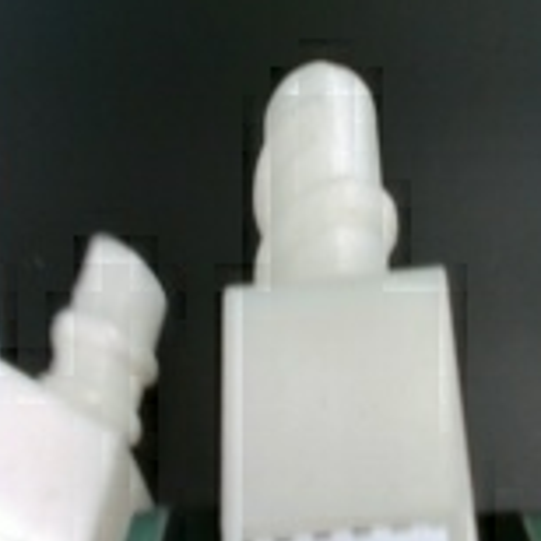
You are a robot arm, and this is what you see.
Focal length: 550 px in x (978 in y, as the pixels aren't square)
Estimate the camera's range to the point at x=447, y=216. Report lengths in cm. 15.9cm.
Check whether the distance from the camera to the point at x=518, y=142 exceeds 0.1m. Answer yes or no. Yes.
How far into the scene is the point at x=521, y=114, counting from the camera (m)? 0.167m.
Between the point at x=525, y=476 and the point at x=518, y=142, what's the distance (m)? 0.059m.
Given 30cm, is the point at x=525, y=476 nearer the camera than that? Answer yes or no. Yes.
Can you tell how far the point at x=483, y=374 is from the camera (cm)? 14.6cm.
